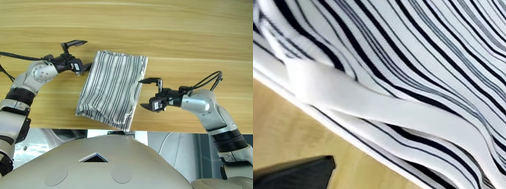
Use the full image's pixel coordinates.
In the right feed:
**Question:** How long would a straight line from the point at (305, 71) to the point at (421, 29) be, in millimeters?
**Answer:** 89 millimeters

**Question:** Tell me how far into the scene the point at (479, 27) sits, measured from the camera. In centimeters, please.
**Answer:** 20.9 centimeters

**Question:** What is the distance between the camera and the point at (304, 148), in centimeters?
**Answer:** 13.4 centimeters

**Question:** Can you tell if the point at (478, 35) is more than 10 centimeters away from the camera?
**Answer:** Yes

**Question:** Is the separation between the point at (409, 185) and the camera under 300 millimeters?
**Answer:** Yes

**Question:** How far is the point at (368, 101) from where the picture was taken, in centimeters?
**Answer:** 13.6 centimeters

